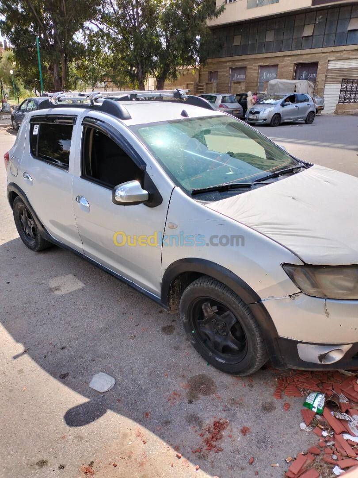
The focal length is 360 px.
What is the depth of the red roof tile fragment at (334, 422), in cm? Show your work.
Edge pixels: (324, 408), (342, 432)
True size: about 18.4 cm
Size in pixels = sqrt((342 - 324)^2 + (432 - 408)^2) = 30 px
Distance = focal length * true size / size in pixels = 360 * 18.4 / 30 = 220.8 cm
